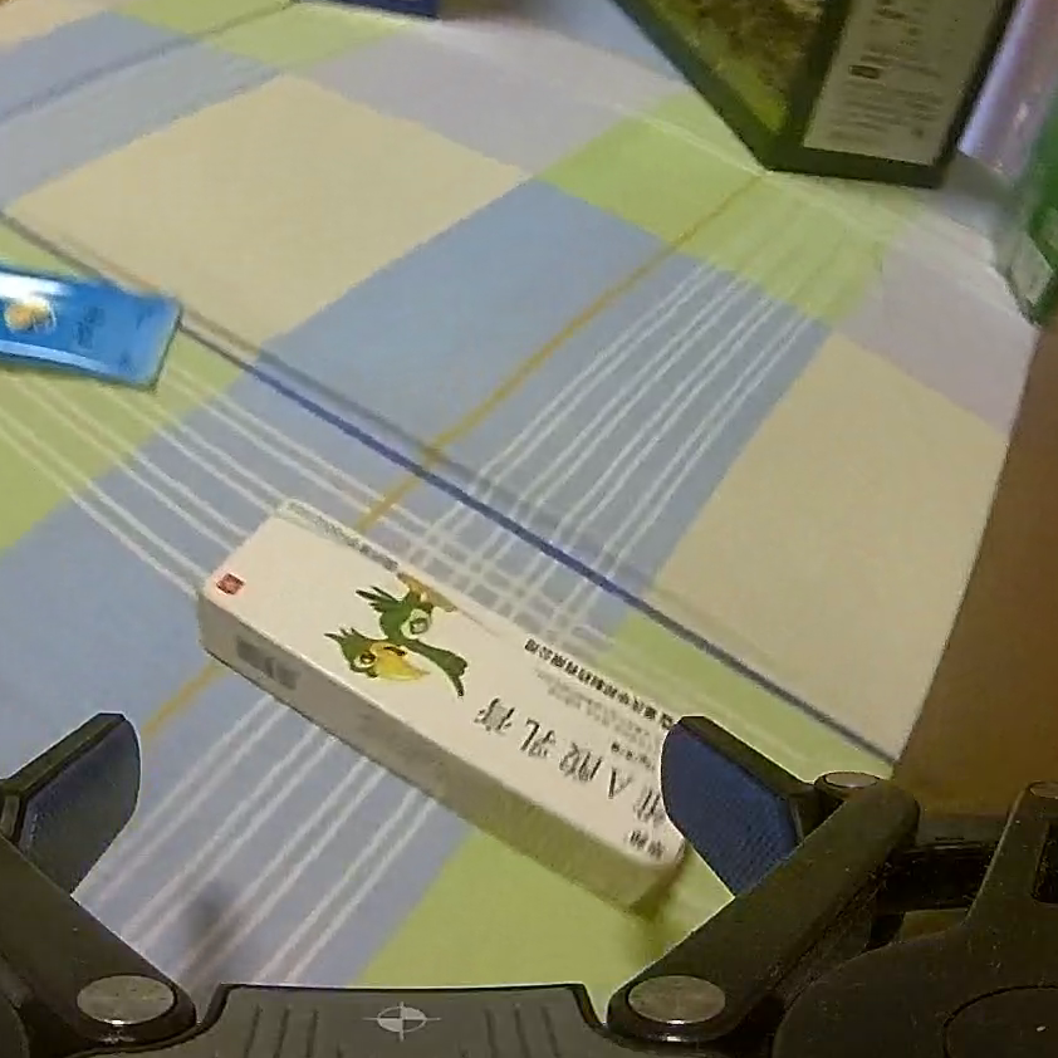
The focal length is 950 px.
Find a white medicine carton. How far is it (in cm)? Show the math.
Pixel: (446, 703)
Opposite edges: (408, 783), (504, 617)
Span in pixels = sqrt((504 - 408)^2 + (783 - 617)^2) = 192 px
Physical span ≈ 4.4 cm
Distance from the camera = focal length * physical span / span in pixels = 950 * 4.4 / 192 = 21.8 cm
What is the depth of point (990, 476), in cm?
31.0
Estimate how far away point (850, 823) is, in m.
0.081
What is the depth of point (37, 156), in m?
0.376
